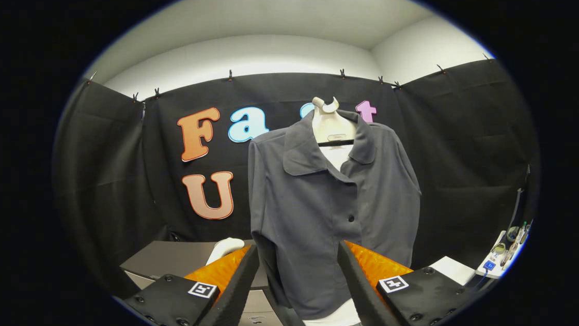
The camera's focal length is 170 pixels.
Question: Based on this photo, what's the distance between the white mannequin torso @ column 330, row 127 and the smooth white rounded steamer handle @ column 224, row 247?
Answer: 54.8 cm

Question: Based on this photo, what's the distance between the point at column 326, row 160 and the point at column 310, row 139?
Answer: 6.3 cm

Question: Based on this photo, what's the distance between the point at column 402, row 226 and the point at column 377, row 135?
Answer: 29.7 cm

